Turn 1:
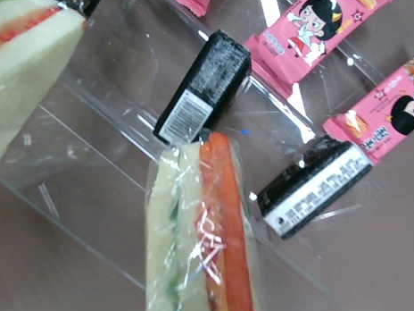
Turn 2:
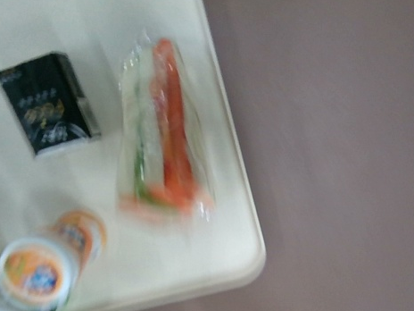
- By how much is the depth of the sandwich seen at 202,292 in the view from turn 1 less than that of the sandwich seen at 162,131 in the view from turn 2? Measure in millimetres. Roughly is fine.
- 111 millimetres
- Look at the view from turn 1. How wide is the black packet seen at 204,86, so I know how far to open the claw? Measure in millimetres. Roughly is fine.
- ~29 millimetres
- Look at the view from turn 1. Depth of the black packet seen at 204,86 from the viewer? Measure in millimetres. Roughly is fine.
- ~203 millimetres
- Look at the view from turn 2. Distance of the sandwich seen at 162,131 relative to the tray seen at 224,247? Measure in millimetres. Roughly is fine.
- ~135 millimetres
